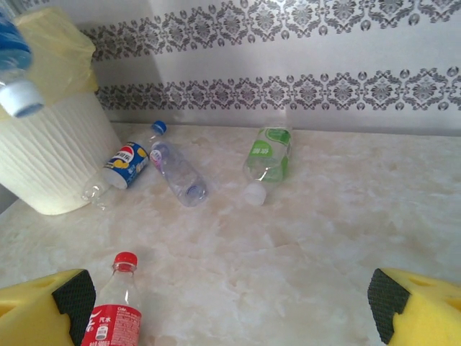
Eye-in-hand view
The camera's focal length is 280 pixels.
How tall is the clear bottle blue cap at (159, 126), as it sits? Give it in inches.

1.8 inches

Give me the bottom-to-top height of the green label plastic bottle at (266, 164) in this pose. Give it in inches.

2.3 inches

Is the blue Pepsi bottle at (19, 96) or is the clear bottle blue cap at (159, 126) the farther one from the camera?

the clear bottle blue cap

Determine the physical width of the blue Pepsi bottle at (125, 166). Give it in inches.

2.2 inches

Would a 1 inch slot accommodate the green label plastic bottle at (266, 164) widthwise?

no

